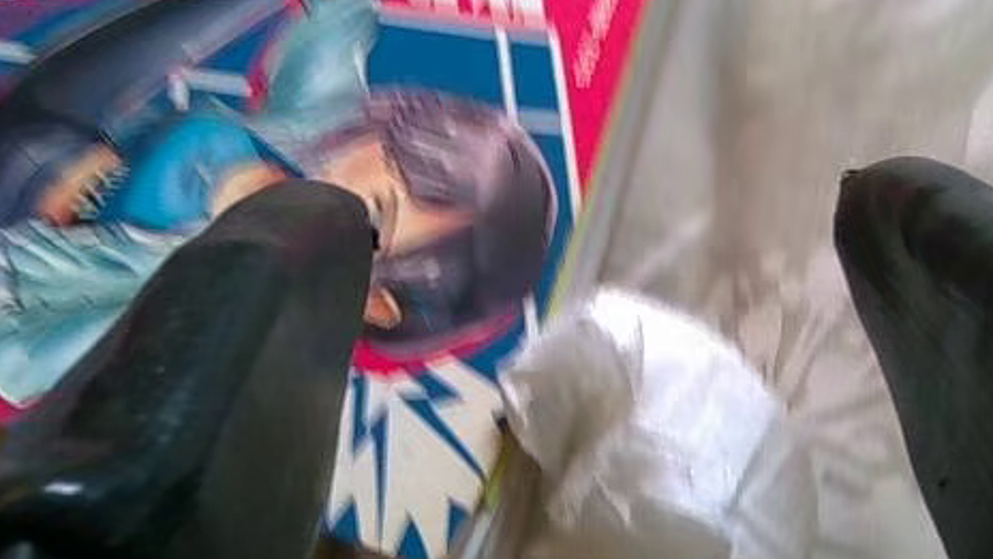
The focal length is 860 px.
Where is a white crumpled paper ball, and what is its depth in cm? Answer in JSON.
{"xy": [664, 455], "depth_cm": 12.0}
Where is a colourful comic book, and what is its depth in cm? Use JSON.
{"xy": [247, 88], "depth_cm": 17.4}
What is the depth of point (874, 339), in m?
0.100
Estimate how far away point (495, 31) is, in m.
0.166
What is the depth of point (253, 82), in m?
0.174
